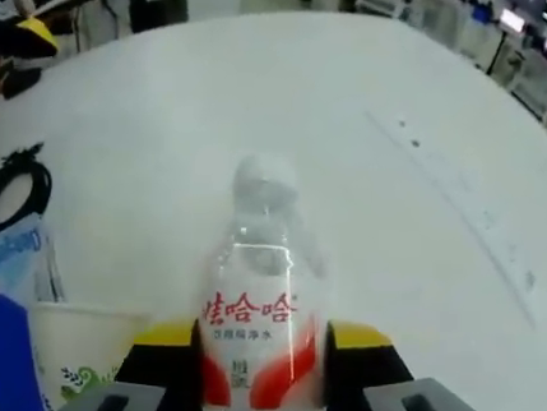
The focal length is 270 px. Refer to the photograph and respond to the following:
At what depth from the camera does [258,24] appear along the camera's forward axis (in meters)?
0.474

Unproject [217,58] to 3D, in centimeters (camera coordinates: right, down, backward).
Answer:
(-8.1, -21.9, -35.4)

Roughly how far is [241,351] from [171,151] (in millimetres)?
195

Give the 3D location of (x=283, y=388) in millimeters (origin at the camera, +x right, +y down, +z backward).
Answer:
(4, 61, -75)

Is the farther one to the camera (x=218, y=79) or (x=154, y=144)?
(x=218, y=79)

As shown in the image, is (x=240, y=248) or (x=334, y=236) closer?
(x=240, y=248)

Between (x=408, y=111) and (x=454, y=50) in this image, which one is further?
(x=454, y=50)

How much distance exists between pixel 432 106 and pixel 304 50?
0.223 metres

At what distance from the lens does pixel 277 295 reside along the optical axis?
0.087m

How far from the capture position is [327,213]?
0.199 m

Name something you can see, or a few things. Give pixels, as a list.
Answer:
- paper cup [84, 352]

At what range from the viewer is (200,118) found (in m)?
0.259

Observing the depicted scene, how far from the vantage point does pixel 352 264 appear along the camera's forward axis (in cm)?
17.5

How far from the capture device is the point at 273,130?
0.252 metres

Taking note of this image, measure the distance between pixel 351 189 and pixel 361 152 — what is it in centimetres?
5.1

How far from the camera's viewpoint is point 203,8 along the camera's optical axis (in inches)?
57.32

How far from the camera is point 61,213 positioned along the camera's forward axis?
178mm

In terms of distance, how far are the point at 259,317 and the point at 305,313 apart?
1.6 centimetres
